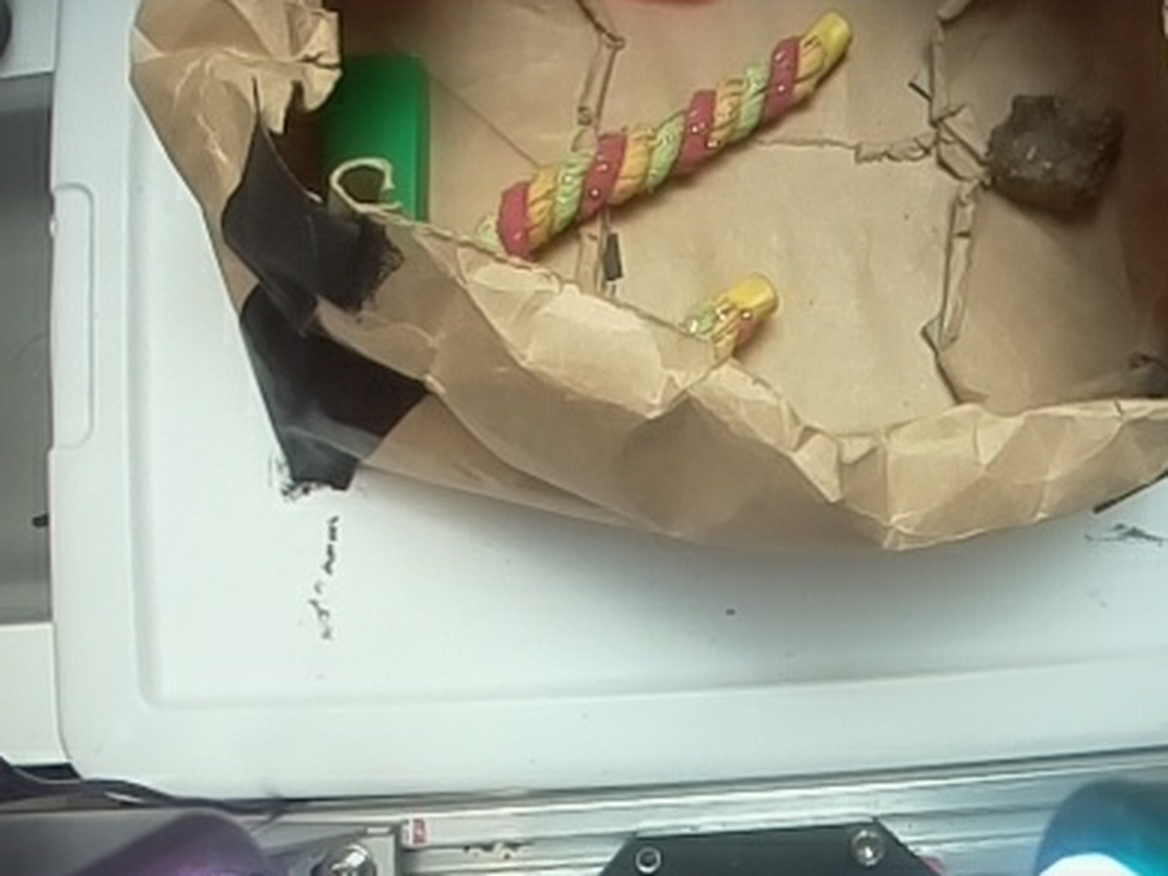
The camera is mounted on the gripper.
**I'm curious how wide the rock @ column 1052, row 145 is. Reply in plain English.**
Looks like 3.6 centimetres.

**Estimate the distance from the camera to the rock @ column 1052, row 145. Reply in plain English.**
About 27.3 centimetres.

